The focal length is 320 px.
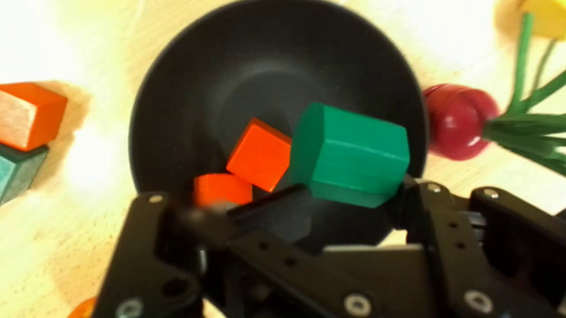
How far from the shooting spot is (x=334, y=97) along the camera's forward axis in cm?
23.5

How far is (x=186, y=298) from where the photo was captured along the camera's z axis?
0.078 metres

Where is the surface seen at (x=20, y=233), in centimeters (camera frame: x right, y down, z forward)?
(-20.9, 5.8, 25.7)

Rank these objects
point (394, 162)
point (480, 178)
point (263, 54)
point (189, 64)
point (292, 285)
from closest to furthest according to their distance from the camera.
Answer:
1. point (292, 285)
2. point (394, 162)
3. point (189, 64)
4. point (263, 54)
5. point (480, 178)

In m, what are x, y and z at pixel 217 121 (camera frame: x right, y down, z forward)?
(-0.048, -0.029, 0.235)

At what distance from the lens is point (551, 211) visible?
292 millimetres

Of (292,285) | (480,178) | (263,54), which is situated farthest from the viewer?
(480,178)

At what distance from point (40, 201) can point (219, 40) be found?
0.191 metres

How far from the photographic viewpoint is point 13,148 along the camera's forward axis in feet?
0.690

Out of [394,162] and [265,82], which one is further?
[265,82]

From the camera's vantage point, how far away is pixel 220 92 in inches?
8.93

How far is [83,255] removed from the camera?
26.7 centimetres

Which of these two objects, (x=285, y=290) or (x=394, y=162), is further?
(x=394, y=162)

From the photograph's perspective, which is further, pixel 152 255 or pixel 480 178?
pixel 480 178

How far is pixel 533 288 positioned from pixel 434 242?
41 mm

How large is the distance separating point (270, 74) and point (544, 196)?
10.37 inches

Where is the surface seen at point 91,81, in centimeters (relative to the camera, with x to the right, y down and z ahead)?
(-13.5, -5.5, 22.7)

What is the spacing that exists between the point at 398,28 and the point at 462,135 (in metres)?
0.088

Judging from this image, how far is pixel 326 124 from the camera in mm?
128

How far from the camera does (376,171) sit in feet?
0.428

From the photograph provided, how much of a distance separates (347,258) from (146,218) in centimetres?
6.3

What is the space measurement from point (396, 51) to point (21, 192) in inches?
10.75

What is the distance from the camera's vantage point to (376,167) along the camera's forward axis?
13.0cm
